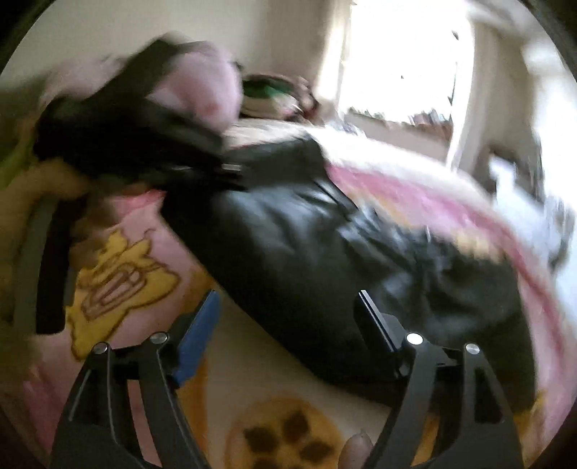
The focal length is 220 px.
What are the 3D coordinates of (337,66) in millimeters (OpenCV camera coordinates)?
(585, -1963, 1941)

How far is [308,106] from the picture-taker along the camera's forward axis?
6.801ft

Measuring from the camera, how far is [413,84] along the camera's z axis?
2170mm

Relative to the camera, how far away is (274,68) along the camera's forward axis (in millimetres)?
2358

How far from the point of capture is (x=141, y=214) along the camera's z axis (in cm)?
33.0

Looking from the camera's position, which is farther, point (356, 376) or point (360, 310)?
point (356, 376)

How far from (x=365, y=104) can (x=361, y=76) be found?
0.504 meters

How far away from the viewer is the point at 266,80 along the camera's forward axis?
1.639 metres

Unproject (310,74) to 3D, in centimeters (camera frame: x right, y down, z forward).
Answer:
(29.3, -199.9, 218.3)

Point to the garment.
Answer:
[309,252]

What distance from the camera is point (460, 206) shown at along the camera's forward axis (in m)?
0.530

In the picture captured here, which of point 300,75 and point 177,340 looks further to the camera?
point 300,75

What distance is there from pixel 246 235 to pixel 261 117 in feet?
6.466

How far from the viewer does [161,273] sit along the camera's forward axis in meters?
0.227

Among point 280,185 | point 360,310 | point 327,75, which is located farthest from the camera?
point 327,75

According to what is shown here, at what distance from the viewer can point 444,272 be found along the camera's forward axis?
0.218 m

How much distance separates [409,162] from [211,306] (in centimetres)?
127.5

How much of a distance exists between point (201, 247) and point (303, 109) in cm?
227.3
